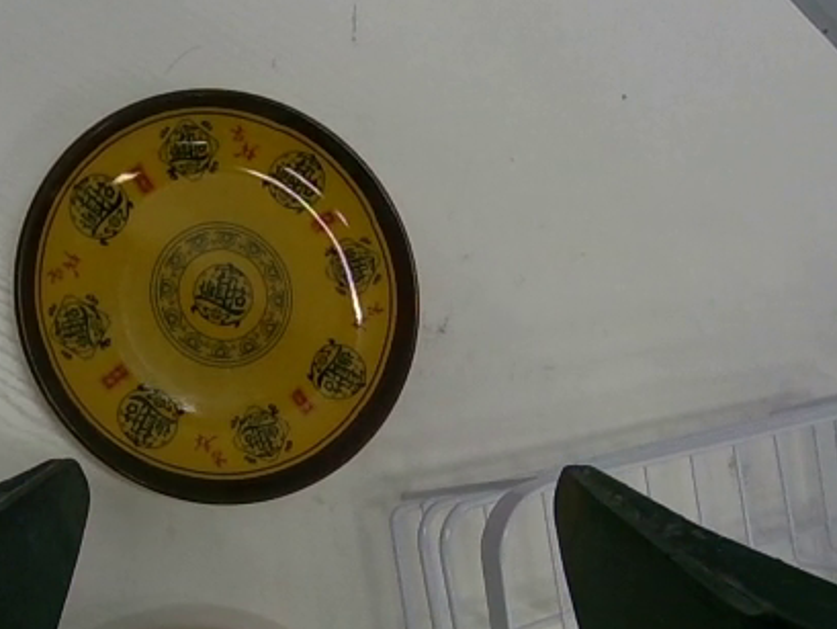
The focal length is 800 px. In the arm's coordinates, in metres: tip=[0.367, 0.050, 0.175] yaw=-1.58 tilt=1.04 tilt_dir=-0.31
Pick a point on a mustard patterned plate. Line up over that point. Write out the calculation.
Mustard patterned plate: at (215, 291)
Going straight down, the gripper lands at: (149, 464)
Gap right in the image ≈ 0.024 m
Gap up in the image ≈ 0.064 m
Image right, in the arm's axes = (cos(yaw), sin(yaw)) = (cos(-1.58), sin(-1.58)) = (-0.009, -1.000)
Image up, in the arm's axes = (-sin(yaw), cos(yaw)) = (1.000, -0.009)
Move = gap right · image right + gap up · image up = 0.024 · (-0.009, -1.000) + 0.064 · (1.000, -0.009) = (0.064, -0.025) m
Target = tip + move = (0.367, 0.050) + (0.064, -0.025) = (0.431, 0.025) m
Distance to move = √(0.064² + (-0.025)²) = 0.069 m
Lined up already (within 0.02 m)? 0.069 ≥ 0.02, so no
